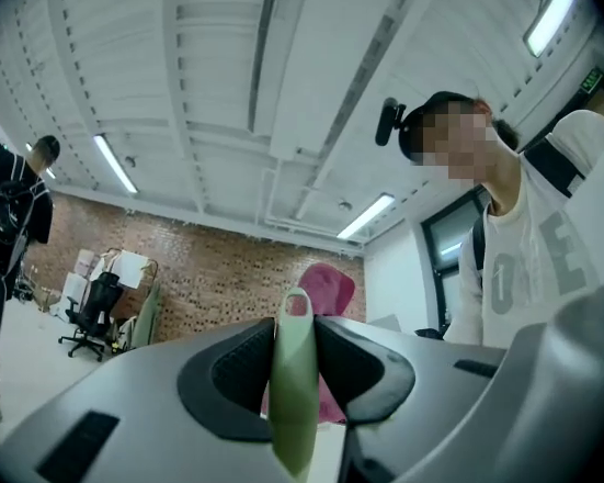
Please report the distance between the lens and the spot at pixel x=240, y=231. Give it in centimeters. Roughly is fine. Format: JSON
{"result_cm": 297}
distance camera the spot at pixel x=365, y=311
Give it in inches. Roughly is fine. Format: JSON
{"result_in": 123}
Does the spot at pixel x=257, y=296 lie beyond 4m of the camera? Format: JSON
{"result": false}
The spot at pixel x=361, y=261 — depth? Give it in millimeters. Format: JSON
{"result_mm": 3573}
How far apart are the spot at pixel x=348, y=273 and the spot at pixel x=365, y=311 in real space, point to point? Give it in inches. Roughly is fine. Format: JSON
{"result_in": 33}
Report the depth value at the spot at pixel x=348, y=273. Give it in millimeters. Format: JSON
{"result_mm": 3340}
